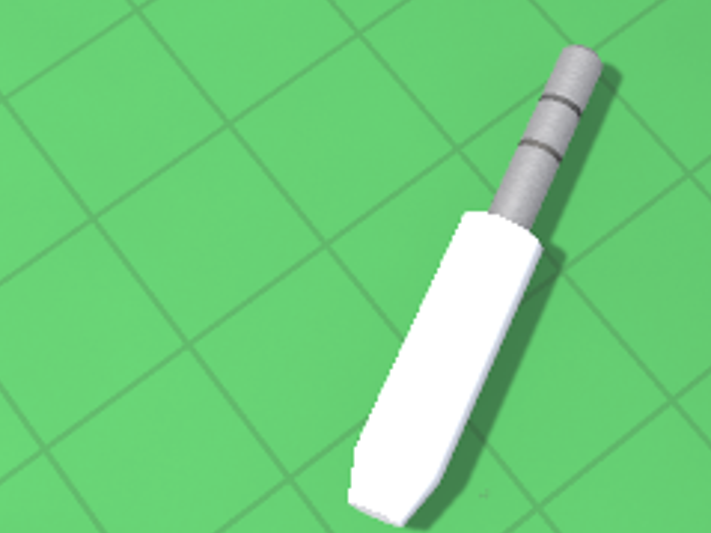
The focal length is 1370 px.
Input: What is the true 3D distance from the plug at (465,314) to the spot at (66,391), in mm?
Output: 56
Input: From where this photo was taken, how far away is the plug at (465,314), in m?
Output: 0.178
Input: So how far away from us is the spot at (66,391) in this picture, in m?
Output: 0.191
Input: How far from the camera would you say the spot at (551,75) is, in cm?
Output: 19.3
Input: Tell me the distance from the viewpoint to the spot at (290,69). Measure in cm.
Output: 20.4
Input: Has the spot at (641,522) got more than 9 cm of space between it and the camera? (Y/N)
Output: Y.
